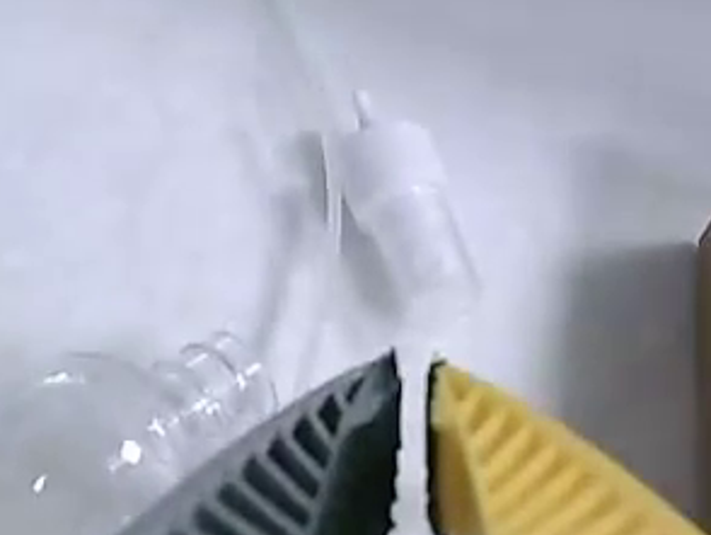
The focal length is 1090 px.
Query: From this vantage point, how far off is the surface at [356, 277] in centimeters? Tell me briefly.
Result: 24.8 centimeters from the camera.
Query: In the actual world, the surface at [356, 277] is how far from the surface at [441, 153] in centimeters? Tell me briefly.
Result: About 4.8 centimeters, straight-line.
Query: From the viewpoint of this shot, is the surface at [189, 277] under 35 centimeters away?
Result: Yes.
Query: Work out how far the surface at [243, 102] is from the camera's viewpoint. Answer in centimeters. Tell me briefly.
Result: Around 27.4 centimeters.
Query: What depth would a depth sensor at the camera report for the surface at [422, 78] in centimeters? Answer in a sentence.
Result: The camera is 29.4 centimeters from the surface at [422, 78].
Query: Calculate the distance from the surface at [189, 277] to the surface at [315, 173]. Answer in centimeters. Tell me briefly.
Result: Roughly 4.3 centimeters in a straight line.
Query: Give the depth of the surface at [315, 173] relative to the camera. Answer in centimeters. Tell me briefly.
Result: Approximately 26.5 centimeters.
